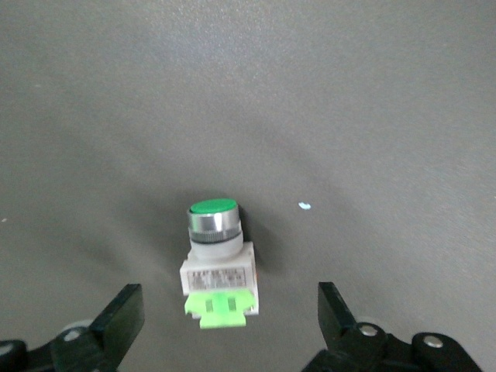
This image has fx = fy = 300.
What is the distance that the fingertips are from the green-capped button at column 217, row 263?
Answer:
roughly 3.0 centimetres
